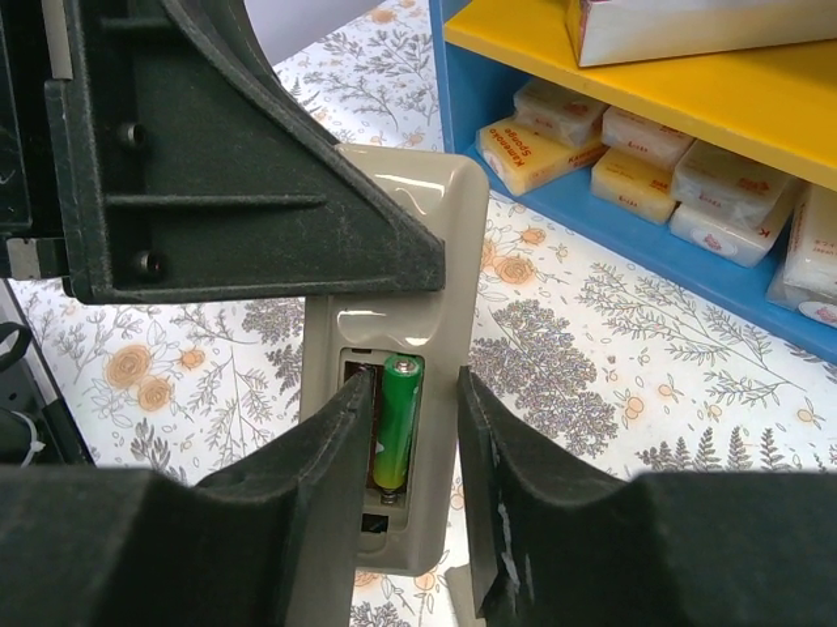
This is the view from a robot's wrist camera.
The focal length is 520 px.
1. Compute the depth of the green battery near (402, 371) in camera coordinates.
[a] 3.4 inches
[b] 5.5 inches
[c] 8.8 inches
[b] 5.5 inches
